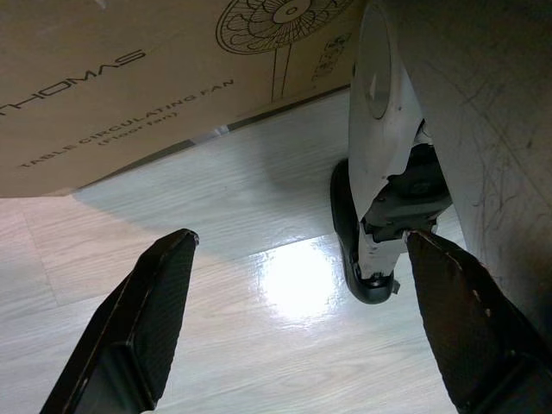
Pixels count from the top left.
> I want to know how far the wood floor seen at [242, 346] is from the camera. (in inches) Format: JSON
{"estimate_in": 20}
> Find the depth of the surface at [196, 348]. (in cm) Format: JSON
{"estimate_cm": 50}
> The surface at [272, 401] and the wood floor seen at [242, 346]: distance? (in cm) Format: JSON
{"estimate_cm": 10}
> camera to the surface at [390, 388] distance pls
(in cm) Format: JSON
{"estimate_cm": 53}
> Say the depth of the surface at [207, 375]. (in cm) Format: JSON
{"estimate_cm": 50}
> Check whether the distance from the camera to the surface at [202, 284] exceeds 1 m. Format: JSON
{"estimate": false}
